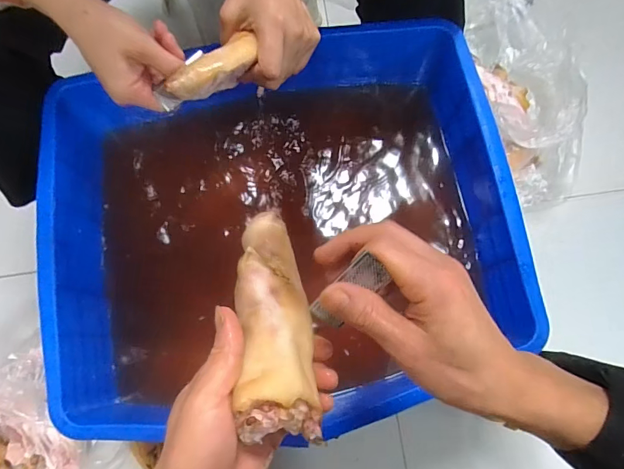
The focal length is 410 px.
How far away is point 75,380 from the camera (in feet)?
1.577

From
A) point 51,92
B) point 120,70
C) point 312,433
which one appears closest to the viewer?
point 312,433

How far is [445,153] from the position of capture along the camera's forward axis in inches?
25.44

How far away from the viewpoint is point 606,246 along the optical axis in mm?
1012

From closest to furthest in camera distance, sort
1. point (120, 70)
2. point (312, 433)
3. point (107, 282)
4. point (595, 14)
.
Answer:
point (312, 433) → point (120, 70) → point (107, 282) → point (595, 14)

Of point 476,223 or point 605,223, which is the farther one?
point 605,223

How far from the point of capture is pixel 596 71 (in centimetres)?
102.5

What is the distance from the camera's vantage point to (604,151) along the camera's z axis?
1024mm

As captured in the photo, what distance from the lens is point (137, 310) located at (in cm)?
60.5

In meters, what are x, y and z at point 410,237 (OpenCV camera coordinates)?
(0.063, 0.002, 0.262)

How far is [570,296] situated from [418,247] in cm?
104.5

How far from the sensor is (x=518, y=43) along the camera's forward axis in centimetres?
83.5

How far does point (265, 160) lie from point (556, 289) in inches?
35.88

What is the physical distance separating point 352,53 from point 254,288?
466mm

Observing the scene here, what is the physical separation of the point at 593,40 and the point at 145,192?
3.642ft

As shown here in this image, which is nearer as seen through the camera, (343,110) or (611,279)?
(343,110)

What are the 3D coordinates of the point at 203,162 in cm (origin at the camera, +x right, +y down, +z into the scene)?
(-17.2, -11.4, 65.0)

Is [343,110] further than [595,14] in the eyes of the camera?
No

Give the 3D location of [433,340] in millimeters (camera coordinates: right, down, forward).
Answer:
(68, 59, 230)

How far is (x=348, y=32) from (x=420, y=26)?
10.4 cm

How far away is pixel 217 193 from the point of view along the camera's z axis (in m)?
0.642

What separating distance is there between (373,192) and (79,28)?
0.421 metres

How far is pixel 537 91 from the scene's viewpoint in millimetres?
872
